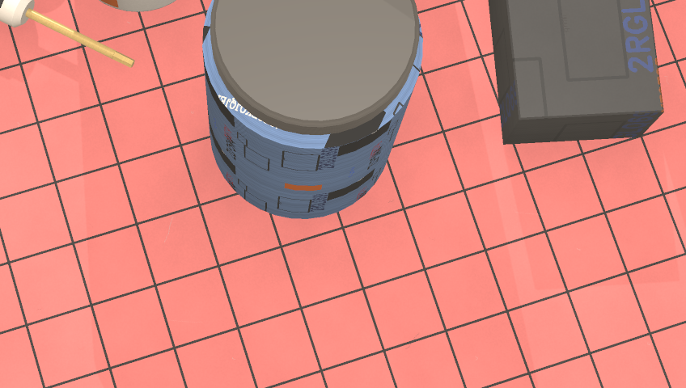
1. Tell me if the spot at (289, 296) is farther away than the jar seen at (307, 97). (Y/N)
Y
2. Tell me if the spot at (306, 139) is farther away than the spot at (126, 64). (Y/N)
N
3. Tell me if the spot at (649, 237) is farther away than the spot at (356, 127). (Y/N)
Y
4. the depth at the spot at (211, 373)?
0.683 meters
5. Is the spot at (196, 91) less than 0.9 meters from the camera? (Y/N)
Y
6. How far from the spot at (356, 127) is the jar seen at (307, 97)?
0.026 meters
